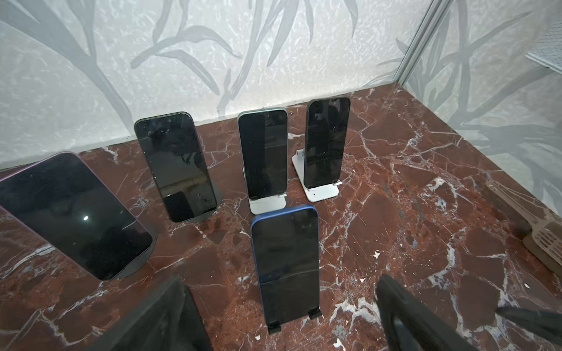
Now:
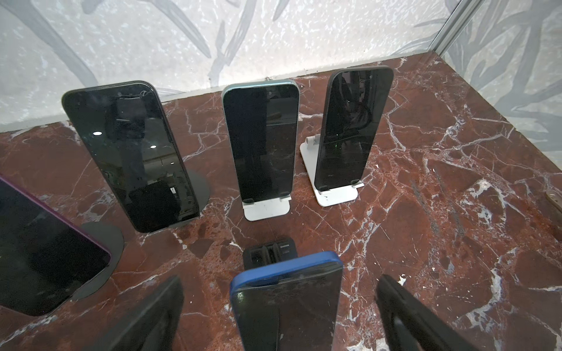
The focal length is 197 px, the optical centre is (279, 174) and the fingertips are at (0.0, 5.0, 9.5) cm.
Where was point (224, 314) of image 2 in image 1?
[238, 284]
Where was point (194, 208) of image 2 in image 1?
[213, 203]
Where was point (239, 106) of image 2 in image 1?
[248, 125]
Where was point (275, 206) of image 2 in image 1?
[274, 202]
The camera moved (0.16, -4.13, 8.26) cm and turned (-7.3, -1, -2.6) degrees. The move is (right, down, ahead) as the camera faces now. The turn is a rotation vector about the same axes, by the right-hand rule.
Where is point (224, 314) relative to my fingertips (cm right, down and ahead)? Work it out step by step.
Same point in image 1: (238, 284)
Lens distortion: small
Without the rotation = (238, 284) rotated by (7.3, 1, 2.6) degrees = (240, 251)
Shift in y = 251 - 314 = -63 px
Pixels from centre = 251 - 174 = 77 px
Depth = (focal length * move down - pixels from centre * move ahead) / shift = (197 * (-4.13) - 77 * 8.26) / (-63) = (-813.61 - 636.02) / (-63) = -1449.63 / (-63) = 23.0 cm
Right of the camera: about -6.5 cm
Down from the camera: about 15.4 cm
Offset = (right, down, depth) - fingertips = (-6.5, 15.4, 23.0) - (0.0, 5.0, 9.5) = (-6.5, 10.4, 13.5) cm
Would the fingertips close on that exact spot? no
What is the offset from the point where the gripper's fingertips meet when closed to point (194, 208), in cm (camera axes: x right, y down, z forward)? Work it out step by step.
Same point in image 1: (213, 203)
Lens distortion: small
Without the rotation = (213, 203) rotated by (7.3, 1, 2.6) degrees = (217, 175)
Shift in y = 175 - 208 = -33 px
Pixels from centre = 175 - 174 = 1 px
Depth = (focal length * move down - pixels from centre * move ahead) / shift = (197 * (-4.13) - 1 * 8.26) / (-33) = (-813.61 - 8.26) / (-33) = -821.87 / (-33) = 24.9 cm
Right of the camera: about -10.8 cm
Down from the camera: about 4.1 cm
Offset = (right, down, depth) - fingertips = (-10.8, 4.1, 24.9) - (0.0, 5.0, 9.5) = (-10.8, -0.9, 15.4) cm
Would the fingertips close on that exact spot? no
